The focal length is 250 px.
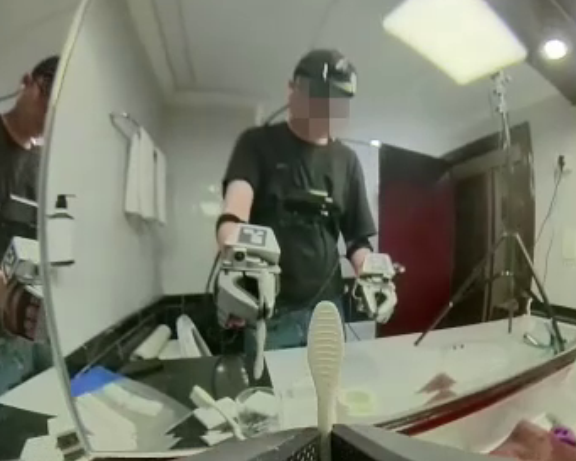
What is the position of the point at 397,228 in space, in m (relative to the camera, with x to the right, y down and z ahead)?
(0.783, -0.035, 1.748)

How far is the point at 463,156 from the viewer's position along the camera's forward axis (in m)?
1.846

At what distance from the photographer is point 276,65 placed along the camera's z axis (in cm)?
142.6

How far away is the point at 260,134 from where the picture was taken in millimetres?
819

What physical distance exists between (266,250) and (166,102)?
1636 mm

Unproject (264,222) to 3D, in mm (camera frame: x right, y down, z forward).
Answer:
(-74, -27, 813)

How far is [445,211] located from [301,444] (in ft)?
7.223

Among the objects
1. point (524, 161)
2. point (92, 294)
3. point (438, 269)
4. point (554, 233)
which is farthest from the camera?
point (438, 269)

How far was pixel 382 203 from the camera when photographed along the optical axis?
5.739ft

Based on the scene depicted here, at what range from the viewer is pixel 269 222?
811mm

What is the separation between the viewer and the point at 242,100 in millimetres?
1745

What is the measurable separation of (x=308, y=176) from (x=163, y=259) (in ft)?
3.878

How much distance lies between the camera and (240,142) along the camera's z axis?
828 mm

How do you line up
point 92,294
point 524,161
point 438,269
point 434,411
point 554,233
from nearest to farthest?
point 434,411 → point 92,294 → point 554,233 → point 524,161 → point 438,269

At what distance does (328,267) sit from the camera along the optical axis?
0.835 m

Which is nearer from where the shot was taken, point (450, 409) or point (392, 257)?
point (450, 409)

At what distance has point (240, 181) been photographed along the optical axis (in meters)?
0.767

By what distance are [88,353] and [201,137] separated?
1.418m

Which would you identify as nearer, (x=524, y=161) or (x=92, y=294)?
(x=92, y=294)

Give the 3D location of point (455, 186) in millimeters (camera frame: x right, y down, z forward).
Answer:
(1369, -431, 1902)

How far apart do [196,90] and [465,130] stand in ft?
6.352

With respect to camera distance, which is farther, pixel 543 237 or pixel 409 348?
pixel 543 237

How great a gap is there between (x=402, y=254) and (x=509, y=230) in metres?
1.052
